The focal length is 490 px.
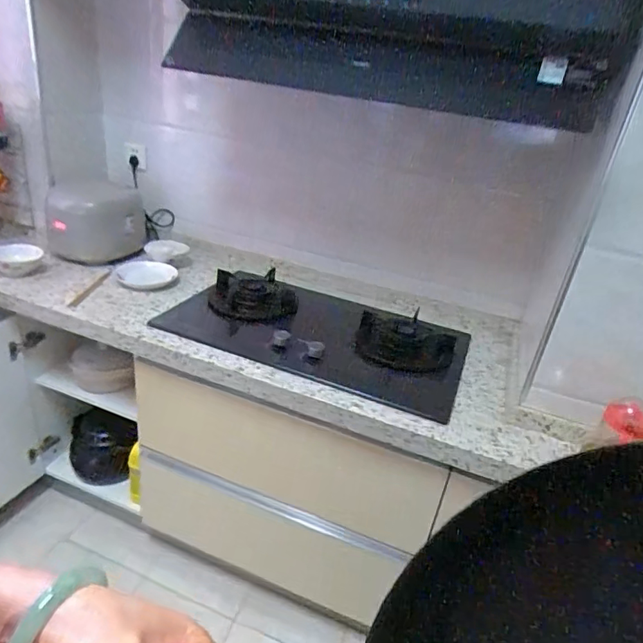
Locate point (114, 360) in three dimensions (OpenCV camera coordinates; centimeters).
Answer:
(-58.4, 11.0, 137.9)

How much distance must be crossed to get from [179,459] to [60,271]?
639 mm

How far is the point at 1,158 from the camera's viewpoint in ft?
4.803

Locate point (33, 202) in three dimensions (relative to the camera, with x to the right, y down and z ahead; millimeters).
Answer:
(-902, -373, 1532)

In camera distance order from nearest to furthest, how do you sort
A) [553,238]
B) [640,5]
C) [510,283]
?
[640,5]
[553,238]
[510,283]

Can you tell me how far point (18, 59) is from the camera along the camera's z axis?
54.81 inches

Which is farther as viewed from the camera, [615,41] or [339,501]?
[339,501]

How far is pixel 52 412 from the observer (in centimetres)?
157.2

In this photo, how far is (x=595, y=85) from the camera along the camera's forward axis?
3.171ft

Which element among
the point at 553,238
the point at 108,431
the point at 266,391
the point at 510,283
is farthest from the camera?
the point at 108,431

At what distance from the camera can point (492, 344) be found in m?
1.344

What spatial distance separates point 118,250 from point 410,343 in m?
0.900

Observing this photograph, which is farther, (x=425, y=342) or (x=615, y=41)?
(x=425, y=342)

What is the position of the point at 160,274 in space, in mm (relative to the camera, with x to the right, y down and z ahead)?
(-469, -136, 1428)

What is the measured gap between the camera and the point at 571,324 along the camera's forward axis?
3.298 ft

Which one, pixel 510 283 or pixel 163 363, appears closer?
pixel 163 363

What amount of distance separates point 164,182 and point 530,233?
1162mm

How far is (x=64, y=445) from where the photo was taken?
5.160 ft

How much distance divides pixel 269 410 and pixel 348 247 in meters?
0.647

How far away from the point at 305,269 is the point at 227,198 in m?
0.368

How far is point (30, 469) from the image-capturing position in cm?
157.2

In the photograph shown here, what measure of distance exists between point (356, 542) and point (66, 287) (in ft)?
3.318

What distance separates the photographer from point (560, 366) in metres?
1.082
